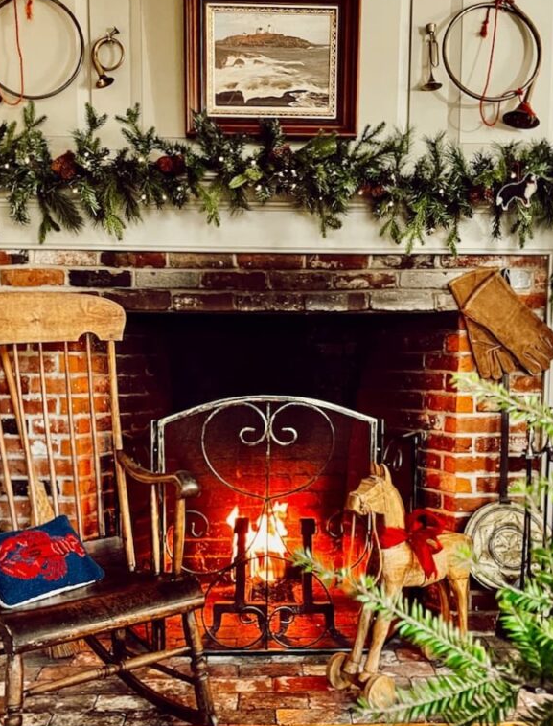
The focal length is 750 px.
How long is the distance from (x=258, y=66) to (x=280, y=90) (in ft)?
0.34

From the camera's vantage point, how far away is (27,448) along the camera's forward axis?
2185 mm

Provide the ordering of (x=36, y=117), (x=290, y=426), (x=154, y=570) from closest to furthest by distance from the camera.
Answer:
(x=154, y=570), (x=36, y=117), (x=290, y=426)

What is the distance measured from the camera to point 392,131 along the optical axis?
2483 mm

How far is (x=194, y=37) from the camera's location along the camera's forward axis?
243cm

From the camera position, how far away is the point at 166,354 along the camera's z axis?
296 centimetres

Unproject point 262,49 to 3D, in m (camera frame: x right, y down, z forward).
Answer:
(-0.05, -1.01, 2.47)

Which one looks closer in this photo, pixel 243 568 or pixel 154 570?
pixel 154 570

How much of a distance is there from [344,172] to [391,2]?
1.99ft

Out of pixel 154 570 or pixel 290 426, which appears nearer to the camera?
pixel 154 570

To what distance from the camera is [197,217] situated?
247 cm

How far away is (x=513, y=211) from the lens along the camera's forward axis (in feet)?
8.10

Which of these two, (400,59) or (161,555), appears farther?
(400,59)

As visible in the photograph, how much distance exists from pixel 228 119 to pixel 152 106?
0.82 ft

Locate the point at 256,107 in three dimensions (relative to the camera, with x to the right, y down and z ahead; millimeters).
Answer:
(-65, -828, 2467)

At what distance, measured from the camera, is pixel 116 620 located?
70.6 inches

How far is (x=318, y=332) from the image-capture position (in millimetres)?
2959

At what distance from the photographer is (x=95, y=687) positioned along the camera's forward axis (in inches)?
88.0

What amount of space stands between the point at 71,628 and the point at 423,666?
3.90 ft

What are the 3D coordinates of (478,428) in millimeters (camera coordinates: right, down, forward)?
(692, 225, 2534)

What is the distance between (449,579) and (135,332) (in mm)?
1374

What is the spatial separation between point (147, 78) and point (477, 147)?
110 centimetres

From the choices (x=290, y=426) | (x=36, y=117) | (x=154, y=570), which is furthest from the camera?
(x=290, y=426)
